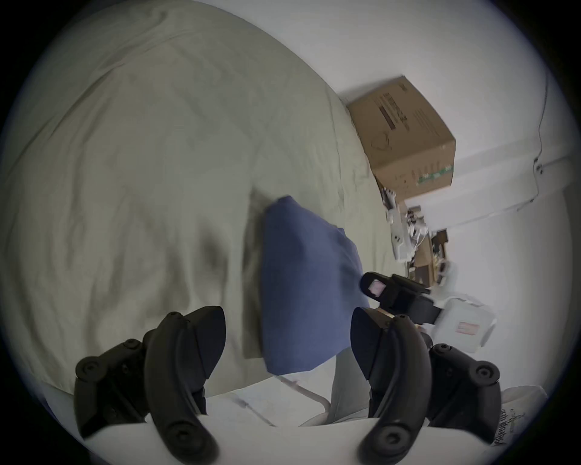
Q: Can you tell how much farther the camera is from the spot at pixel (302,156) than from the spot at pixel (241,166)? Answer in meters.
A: about 0.104 metres
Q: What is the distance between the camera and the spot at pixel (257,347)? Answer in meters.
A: about 0.149 metres
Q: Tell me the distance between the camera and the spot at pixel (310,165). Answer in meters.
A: about 0.307 metres
